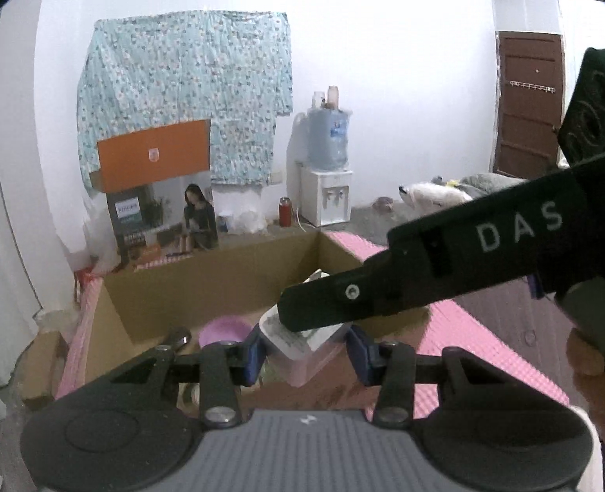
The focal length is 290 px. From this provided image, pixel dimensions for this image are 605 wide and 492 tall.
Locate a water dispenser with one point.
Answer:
(328,165)

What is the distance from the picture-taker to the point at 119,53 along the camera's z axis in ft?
3.952

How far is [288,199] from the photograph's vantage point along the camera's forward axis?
6.147 ft

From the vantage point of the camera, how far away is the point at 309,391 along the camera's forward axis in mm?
213

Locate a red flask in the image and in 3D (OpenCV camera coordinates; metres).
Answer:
[284, 211], at (-0.114, -0.219, 1.856)

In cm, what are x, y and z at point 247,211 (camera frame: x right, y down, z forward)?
(-34.8, -21.8, 184.0)

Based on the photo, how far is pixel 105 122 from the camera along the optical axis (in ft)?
4.379

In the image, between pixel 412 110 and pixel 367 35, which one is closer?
pixel 367 35

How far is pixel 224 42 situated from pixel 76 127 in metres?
1.028

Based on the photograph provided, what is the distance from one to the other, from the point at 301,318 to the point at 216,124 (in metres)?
1.772

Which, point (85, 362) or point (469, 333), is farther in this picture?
point (469, 333)

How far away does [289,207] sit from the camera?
6.087 ft

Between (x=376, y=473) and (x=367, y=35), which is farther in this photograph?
(x=367, y=35)

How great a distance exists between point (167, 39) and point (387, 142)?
1689mm

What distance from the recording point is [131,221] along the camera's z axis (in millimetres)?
1019

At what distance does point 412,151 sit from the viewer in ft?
7.058

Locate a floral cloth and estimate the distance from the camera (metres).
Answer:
(187, 95), 1.482 metres

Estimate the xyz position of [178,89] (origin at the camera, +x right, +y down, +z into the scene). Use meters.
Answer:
(-0.730, -0.931, 1.449)

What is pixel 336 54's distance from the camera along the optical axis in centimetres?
166.4

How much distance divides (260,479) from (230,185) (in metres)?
1.862
